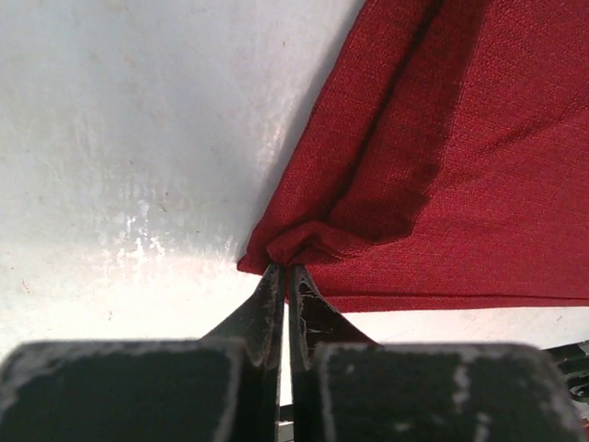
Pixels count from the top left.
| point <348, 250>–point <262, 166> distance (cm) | 4.9 |
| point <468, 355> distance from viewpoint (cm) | 3.3 |
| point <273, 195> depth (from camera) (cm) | 12.9 |
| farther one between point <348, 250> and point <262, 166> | point <348, 250> |
